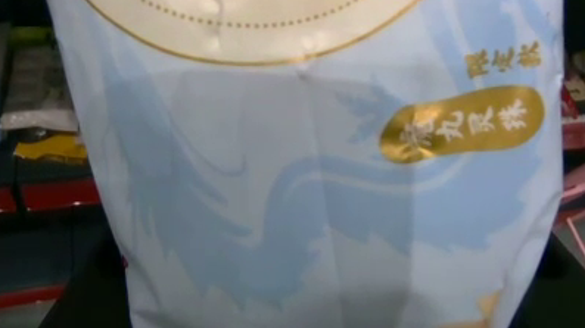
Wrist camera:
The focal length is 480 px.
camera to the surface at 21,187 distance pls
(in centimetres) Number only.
65.9
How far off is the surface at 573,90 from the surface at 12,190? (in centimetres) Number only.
96.3
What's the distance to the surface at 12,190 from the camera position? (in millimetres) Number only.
659
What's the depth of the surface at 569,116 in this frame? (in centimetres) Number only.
87.4
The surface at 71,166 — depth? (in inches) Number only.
26.8
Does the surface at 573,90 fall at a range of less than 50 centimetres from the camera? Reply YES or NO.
NO
